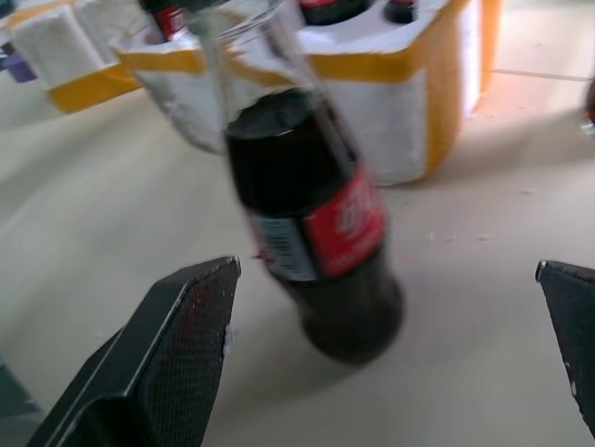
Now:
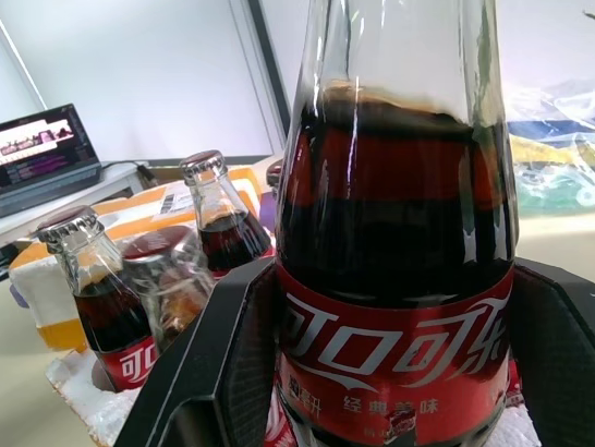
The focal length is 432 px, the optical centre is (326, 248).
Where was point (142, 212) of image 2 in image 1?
out of view
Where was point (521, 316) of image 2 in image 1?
out of view
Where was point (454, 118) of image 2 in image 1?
out of view
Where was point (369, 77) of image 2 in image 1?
out of view
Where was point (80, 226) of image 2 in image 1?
out of view
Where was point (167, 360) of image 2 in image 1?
on the gripper
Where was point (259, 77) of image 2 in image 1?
out of view
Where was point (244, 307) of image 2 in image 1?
on the gripper
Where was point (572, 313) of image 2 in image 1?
on the gripper
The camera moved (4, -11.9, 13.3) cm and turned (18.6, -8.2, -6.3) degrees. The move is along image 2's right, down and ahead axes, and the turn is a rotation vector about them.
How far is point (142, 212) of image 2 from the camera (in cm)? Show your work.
Same point in image 1: out of view, so can't triangulate
Estimated depth ≈ 47.1 cm
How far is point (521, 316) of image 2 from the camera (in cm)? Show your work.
Same point in image 1: out of view, so can't triangulate
Estimated depth ≈ 8.2 cm
